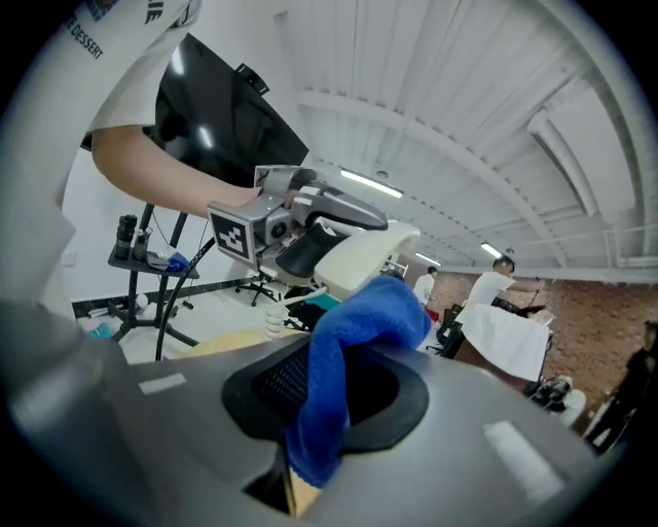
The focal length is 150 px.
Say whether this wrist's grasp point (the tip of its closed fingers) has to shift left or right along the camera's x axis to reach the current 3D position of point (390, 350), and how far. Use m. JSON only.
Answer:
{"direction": "right", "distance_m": 0.038}

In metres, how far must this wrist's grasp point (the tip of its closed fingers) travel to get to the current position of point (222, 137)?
1.084

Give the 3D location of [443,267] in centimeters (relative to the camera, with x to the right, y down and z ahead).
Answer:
(431.1, 30.4, 514.7)

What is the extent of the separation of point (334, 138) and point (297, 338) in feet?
10.248

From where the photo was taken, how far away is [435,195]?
2547 millimetres

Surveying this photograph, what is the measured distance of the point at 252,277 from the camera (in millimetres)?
2447

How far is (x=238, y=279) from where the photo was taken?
221.2 centimetres

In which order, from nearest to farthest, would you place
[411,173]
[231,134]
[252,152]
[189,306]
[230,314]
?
[231,134] → [252,152] → [189,306] → [230,314] → [411,173]

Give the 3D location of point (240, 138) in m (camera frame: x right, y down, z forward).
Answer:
(-0.533, -0.714, 0.704)

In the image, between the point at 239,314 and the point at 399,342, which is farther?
the point at 239,314

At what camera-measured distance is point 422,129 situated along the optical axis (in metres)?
1.381

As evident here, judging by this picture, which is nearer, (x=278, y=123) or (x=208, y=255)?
(x=278, y=123)

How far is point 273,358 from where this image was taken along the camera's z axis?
0.063m

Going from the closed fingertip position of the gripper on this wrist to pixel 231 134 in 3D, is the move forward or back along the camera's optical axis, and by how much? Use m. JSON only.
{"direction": "forward", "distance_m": 0.553}

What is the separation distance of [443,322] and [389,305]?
11.651 ft

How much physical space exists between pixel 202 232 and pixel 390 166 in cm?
299.5

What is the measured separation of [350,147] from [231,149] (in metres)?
2.374

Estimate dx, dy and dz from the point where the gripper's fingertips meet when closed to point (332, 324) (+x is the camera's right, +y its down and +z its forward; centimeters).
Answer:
(0.8, -1.8, -2.7)

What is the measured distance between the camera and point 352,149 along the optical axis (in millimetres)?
2460

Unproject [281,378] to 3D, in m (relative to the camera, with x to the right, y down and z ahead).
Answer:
(-0.024, 0.059, 0.064)

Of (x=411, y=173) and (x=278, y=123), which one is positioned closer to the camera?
(x=278, y=123)

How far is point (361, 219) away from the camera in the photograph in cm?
14.3

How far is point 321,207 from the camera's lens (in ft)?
0.520

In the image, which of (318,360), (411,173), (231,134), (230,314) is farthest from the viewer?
(411,173)

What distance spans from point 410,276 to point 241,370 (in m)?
5.588

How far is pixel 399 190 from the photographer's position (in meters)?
2.384

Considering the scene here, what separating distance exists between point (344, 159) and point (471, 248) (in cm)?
420.7
